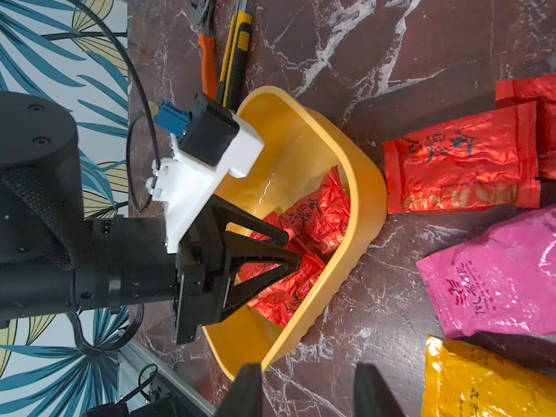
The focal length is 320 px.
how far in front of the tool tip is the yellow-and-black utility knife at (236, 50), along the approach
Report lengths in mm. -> I'd say 355 millimetres.
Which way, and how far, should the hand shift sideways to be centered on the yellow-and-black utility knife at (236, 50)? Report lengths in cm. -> Roughly 8.6 centimetres to the left.
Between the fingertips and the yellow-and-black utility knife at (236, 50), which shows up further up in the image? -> In the image, the yellow-and-black utility knife at (236, 50) appears further up.
